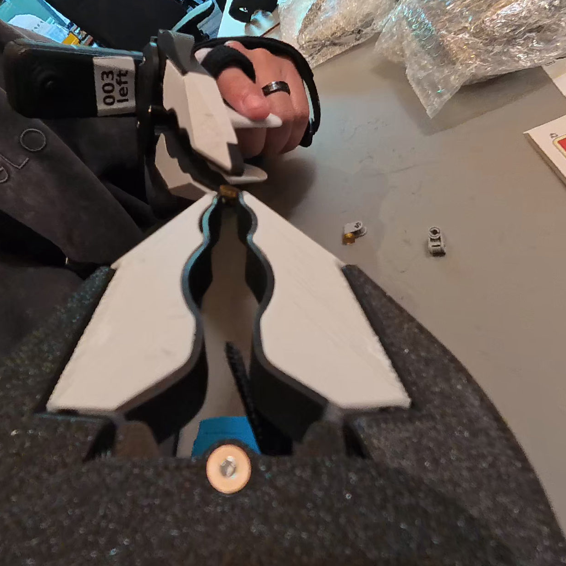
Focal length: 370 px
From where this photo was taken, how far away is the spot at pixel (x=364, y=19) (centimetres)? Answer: 36.0cm
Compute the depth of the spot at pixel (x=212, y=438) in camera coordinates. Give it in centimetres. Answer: 18.6cm
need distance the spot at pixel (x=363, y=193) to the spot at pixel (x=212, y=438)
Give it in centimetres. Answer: 19.6cm
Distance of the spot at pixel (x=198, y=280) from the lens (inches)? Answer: 3.9in
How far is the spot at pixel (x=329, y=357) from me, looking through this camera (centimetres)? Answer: 7.6cm
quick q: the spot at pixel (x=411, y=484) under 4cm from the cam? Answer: no
